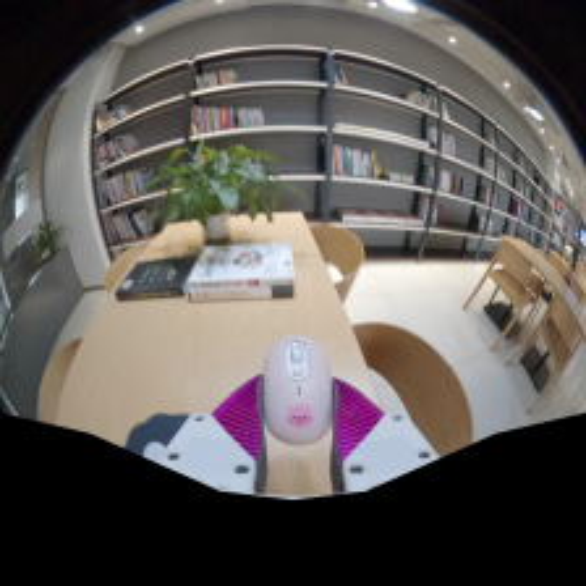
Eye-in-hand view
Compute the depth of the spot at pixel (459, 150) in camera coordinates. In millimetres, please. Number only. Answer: 1713
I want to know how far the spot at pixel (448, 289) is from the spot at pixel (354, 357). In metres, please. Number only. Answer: 2.092
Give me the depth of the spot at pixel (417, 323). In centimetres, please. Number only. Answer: 157.0
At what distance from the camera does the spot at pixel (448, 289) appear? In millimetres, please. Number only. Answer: 1923
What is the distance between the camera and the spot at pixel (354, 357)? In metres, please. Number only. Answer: 0.419
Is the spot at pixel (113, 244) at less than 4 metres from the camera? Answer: Yes
